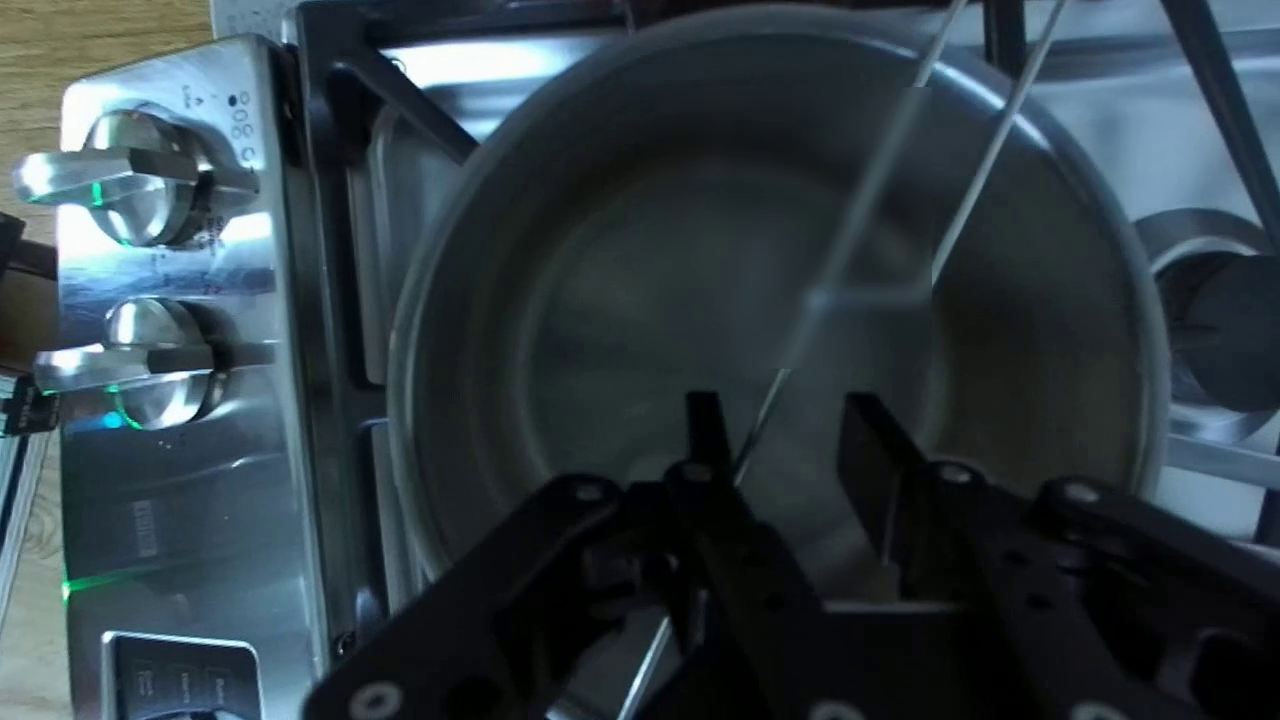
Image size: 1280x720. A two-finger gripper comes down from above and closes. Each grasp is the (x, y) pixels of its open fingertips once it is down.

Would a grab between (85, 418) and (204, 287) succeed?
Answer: Yes

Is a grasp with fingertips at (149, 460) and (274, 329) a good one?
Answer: No

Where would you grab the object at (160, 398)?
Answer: [[91, 417], [202, 292]]

